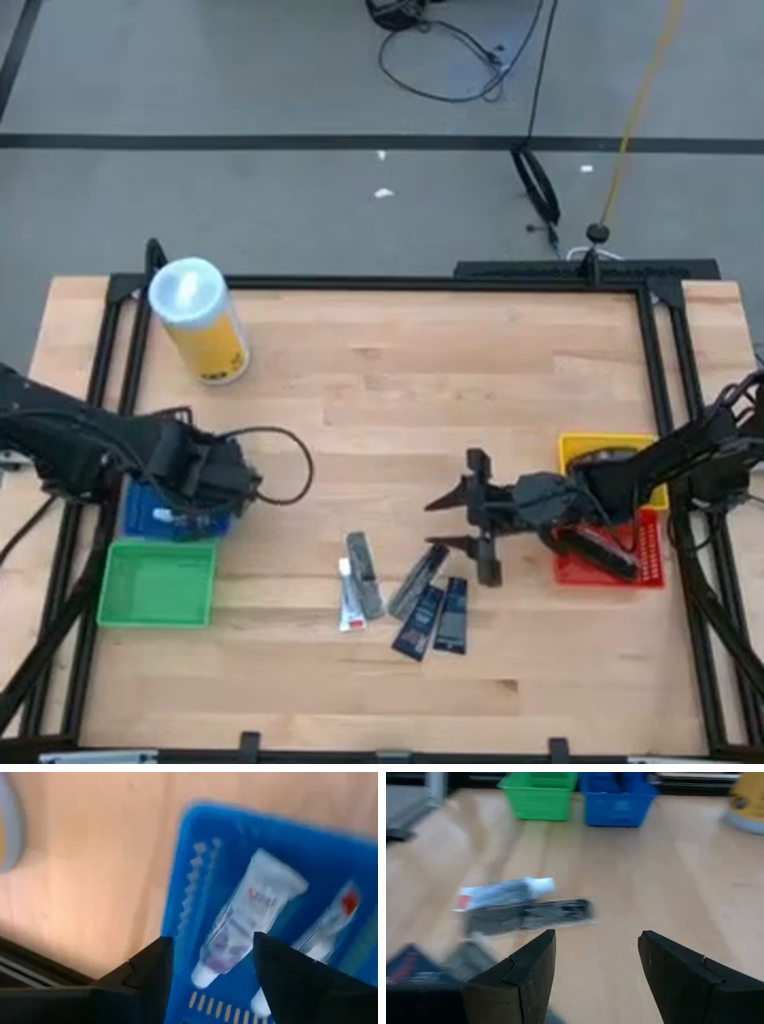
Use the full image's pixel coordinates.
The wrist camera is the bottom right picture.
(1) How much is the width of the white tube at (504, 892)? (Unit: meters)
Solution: Approximately 0.024 meters.
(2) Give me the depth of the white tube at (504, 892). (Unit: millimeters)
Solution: Roughly 228 millimeters.
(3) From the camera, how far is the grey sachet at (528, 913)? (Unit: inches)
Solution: 9.0 inches or so.
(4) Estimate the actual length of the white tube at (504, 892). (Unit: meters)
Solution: Roughly 0.104 meters.
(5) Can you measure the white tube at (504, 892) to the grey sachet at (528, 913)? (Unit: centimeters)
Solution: Close to 3.2 centimeters.
